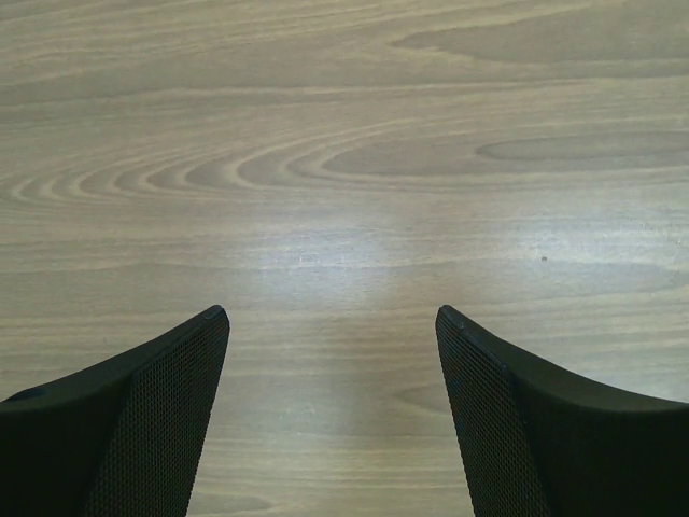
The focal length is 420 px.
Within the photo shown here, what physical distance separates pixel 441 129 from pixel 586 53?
98 millimetres

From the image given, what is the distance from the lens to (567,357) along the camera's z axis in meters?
0.246

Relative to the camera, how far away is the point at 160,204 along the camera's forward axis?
11.00 inches

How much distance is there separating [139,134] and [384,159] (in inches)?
6.60

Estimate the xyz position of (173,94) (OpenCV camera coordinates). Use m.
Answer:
(-0.117, -0.114, 0.283)

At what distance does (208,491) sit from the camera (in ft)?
0.875

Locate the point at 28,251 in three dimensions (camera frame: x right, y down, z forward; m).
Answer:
(-0.221, -0.008, 0.289)

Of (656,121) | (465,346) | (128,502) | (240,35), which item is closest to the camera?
(128,502)

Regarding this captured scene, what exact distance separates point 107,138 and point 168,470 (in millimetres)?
260

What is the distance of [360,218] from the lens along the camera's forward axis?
0.865ft

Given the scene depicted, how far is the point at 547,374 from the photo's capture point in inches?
3.39

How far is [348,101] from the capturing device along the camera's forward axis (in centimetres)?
26.8

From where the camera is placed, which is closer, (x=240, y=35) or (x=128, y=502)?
(x=128, y=502)

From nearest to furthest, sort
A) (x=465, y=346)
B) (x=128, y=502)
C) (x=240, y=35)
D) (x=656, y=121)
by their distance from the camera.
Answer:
1. (x=128, y=502)
2. (x=465, y=346)
3. (x=656, y=121)
4. (x=240, y=35)

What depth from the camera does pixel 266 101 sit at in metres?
0.275

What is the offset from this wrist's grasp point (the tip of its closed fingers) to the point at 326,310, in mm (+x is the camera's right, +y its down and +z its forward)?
(-6, 11, 114)

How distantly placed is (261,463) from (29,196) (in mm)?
242

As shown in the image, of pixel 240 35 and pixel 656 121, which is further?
pixel 240 35

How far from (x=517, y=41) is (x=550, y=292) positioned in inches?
6.12

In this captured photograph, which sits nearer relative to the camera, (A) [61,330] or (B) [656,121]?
(B) [656,121]

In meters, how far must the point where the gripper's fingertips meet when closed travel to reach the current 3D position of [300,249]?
0.123

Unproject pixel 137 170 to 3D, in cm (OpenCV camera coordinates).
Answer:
(-14.2, -6.3, 28.3)

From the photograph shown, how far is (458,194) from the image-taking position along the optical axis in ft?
0.845

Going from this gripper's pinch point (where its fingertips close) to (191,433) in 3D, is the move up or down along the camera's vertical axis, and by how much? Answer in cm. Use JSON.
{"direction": "down", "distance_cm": 2.8}

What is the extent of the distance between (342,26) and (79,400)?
0.271 m

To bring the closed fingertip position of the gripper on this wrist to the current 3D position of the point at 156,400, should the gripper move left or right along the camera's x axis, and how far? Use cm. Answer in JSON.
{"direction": "left", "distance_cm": 3.7}

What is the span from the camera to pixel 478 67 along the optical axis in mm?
260
